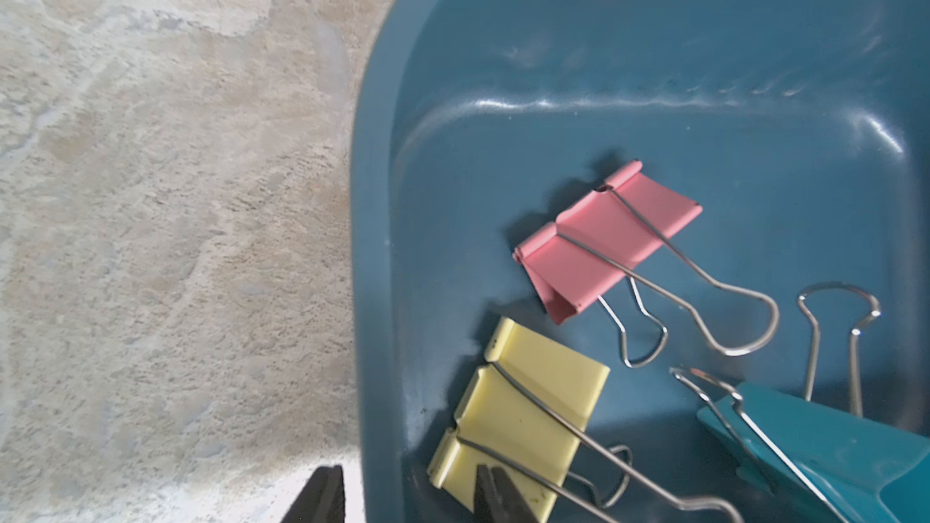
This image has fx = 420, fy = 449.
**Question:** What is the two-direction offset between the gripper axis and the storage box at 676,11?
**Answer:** 6.5 cm right / 8.6 cm up.

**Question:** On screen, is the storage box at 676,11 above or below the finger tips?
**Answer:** Above.

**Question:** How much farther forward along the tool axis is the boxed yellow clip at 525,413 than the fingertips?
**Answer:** 2.0 cm.

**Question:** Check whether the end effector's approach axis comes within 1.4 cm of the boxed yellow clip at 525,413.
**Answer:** No.

